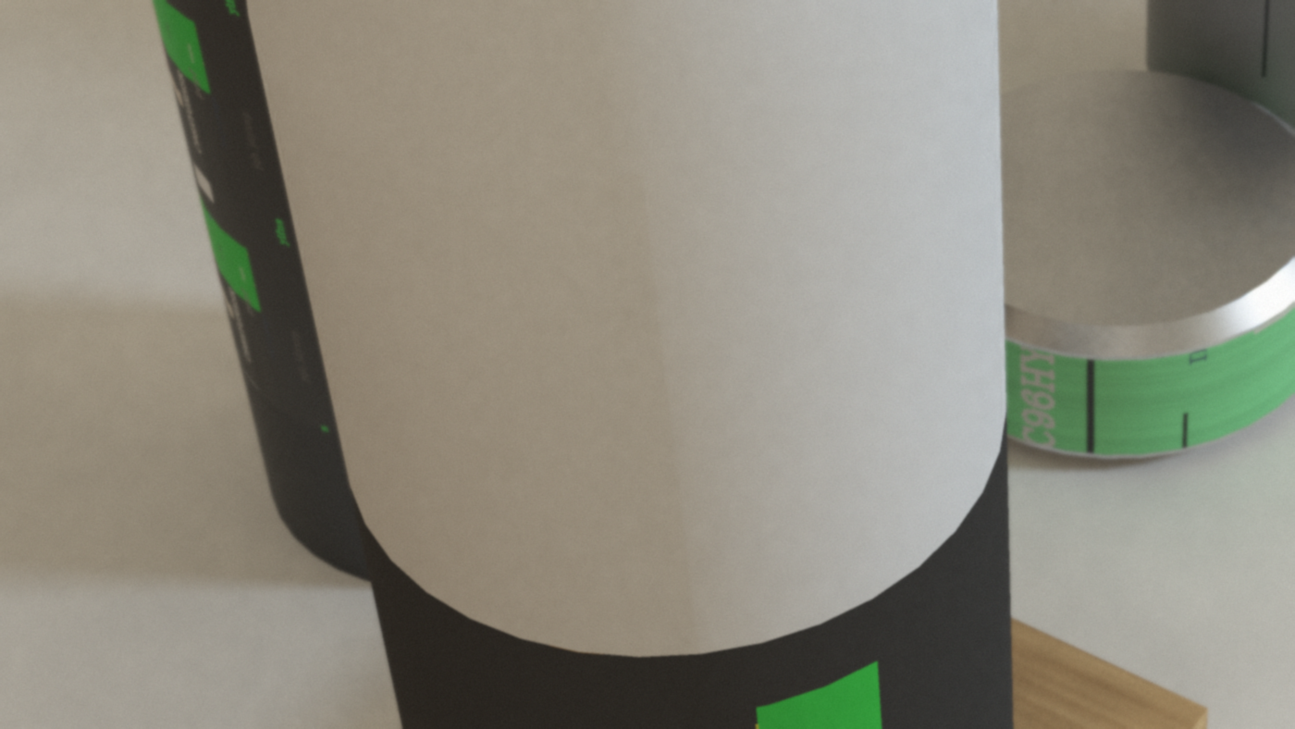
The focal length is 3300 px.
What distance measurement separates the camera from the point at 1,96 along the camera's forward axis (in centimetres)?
75.7

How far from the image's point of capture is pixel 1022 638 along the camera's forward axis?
1.857ft

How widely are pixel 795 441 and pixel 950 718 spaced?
7.0 cm

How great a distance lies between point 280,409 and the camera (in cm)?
61.3

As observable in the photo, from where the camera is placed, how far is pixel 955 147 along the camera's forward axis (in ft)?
1.240

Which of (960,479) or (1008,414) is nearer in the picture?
(960,479)

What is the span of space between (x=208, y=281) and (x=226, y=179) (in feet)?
0.427

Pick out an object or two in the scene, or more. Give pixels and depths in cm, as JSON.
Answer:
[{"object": "can", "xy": [1144, 263], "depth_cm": 62.9}]

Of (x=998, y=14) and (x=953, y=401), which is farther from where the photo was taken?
(x=998, y=14)

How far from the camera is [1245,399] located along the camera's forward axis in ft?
2.071

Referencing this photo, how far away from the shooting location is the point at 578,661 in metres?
0.409

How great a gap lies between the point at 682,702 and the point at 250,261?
20.0 cm

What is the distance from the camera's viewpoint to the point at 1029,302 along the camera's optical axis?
62.4 cm

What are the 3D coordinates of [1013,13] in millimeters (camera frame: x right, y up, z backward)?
(83, 79, -745)

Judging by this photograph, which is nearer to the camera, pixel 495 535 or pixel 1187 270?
pixel 495 535

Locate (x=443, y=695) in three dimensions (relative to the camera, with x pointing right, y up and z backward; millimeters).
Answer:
(-27, -43, -432)

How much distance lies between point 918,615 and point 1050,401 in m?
0.215

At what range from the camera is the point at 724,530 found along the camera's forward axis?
0.392 meters
